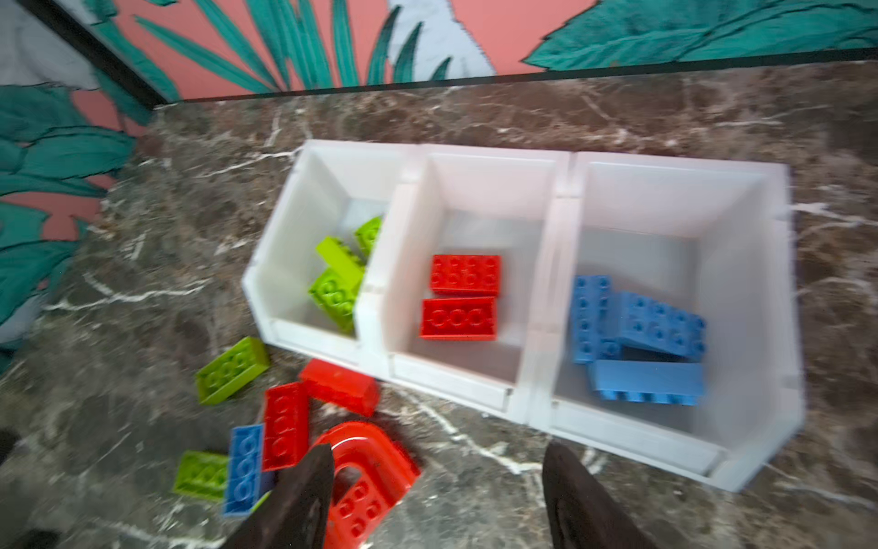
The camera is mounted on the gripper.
Where should a highlight box go to cover the green brick at (242, 363), left or right?
left

Tracing a straight line with your finger from the green brick at (242, 363) toward the blue brick at (623, 380), do you move left or right?
right

Is the sign of range_to(the green brick at (242, 363)) minus range_to(the blue brick at (623, 380)) negative or positive?
positive

If depth keying removed only the more distant of the green brick at (242, 363) and the blue brick at (623, 380), would the blue brick at (623, 380) disappear from the picture?
no

